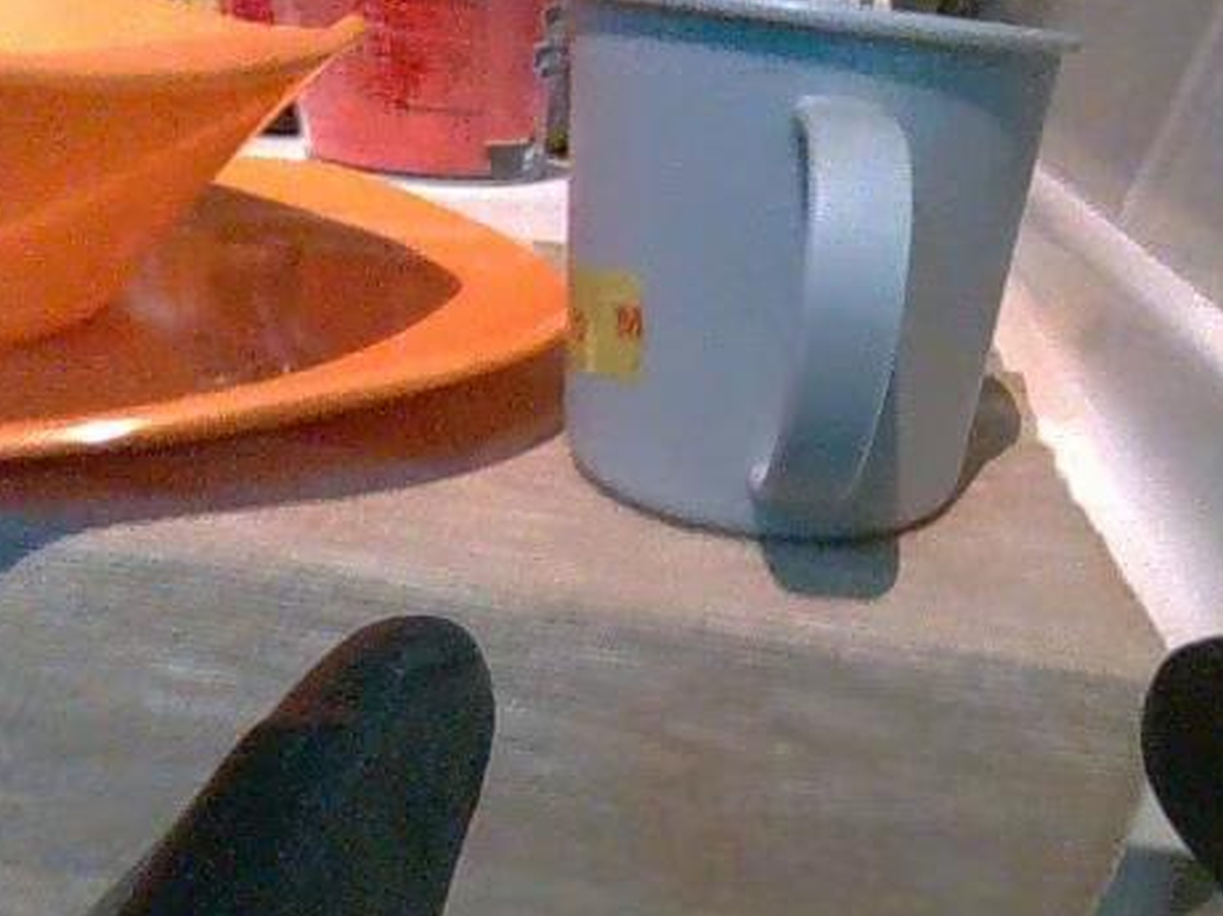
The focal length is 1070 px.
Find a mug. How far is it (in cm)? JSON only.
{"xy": [749, 288], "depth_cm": 15.6}
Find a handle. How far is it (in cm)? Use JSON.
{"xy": [855, 147], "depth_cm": 13.4}
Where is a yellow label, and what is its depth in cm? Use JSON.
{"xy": [606, 301], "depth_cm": 17.2}
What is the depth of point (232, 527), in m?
0.167
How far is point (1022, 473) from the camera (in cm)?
21.6
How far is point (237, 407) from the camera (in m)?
0.158
